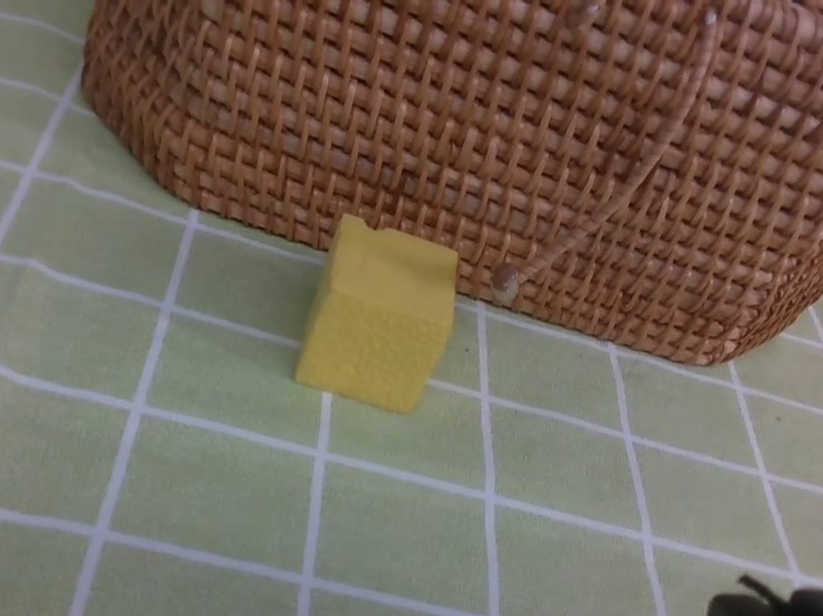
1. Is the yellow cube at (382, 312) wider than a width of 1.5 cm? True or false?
true
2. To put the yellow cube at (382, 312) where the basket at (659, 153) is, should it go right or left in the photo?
right
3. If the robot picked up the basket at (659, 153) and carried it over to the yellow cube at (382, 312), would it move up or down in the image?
down
